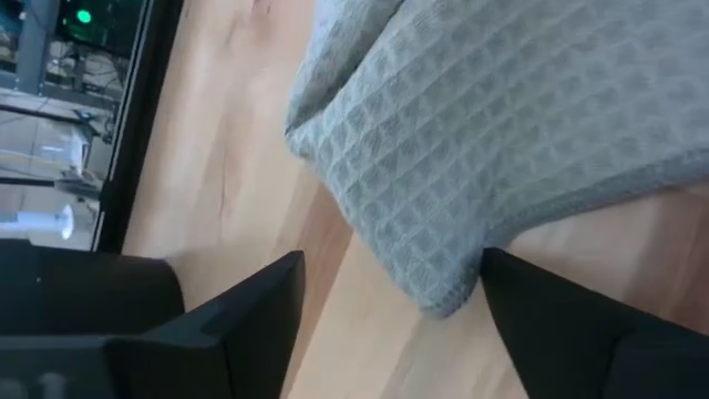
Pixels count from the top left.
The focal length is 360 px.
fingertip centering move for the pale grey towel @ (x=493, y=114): Right 1.0 inches, then up 1.8 inches.
